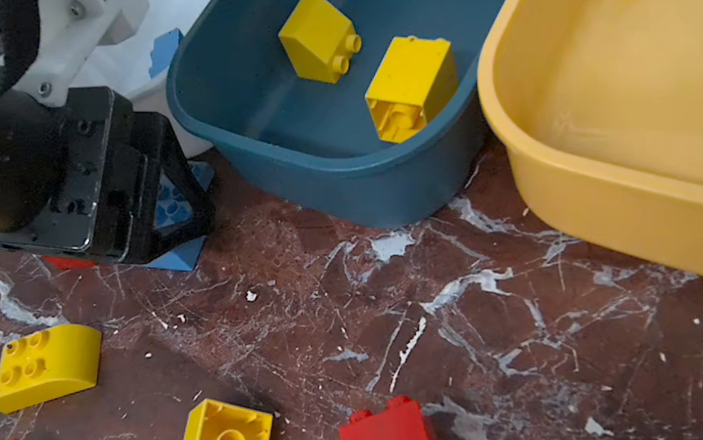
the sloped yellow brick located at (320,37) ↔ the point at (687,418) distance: 25.6 centimeters
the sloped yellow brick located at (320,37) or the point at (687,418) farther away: the sloped yellow brick located at (320,37)
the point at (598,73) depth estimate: 28.0 centimeters
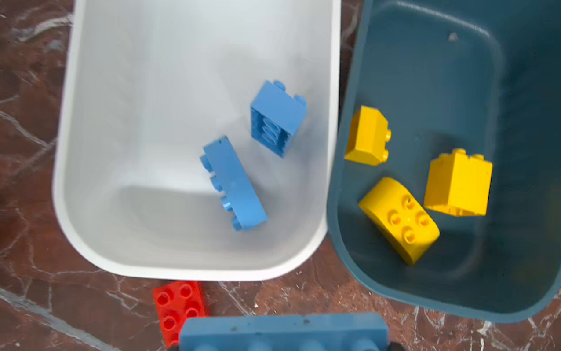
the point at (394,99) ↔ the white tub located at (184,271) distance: 21.1 centimeters
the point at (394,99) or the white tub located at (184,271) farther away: the point at (394,99)
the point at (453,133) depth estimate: 26.0 centimeters
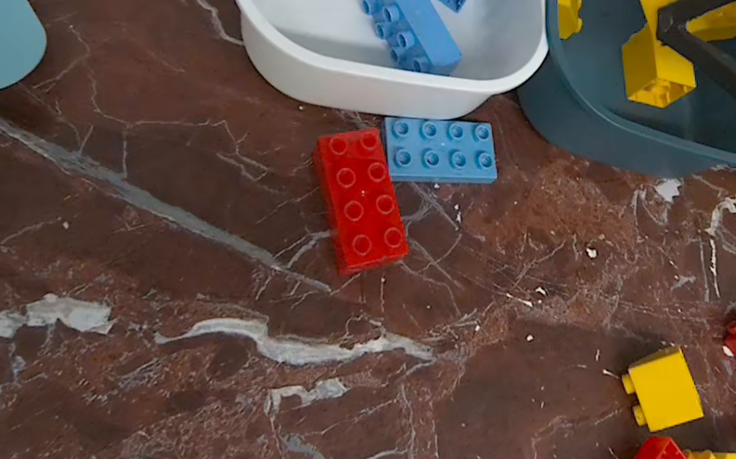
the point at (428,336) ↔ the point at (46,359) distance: 16.4 centimeters
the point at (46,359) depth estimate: 28.6 centimeters
